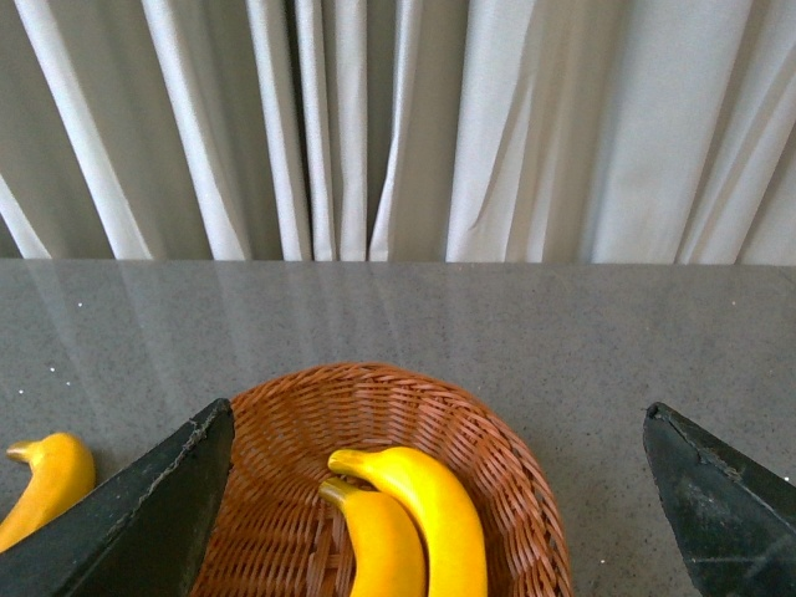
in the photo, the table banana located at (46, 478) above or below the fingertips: below
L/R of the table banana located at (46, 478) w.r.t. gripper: left
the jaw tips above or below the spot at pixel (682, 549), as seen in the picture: above
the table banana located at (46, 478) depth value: 33.1 centimeters
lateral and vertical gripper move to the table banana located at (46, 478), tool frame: 24.5 centimeters to the left, 19.8 centimeters down
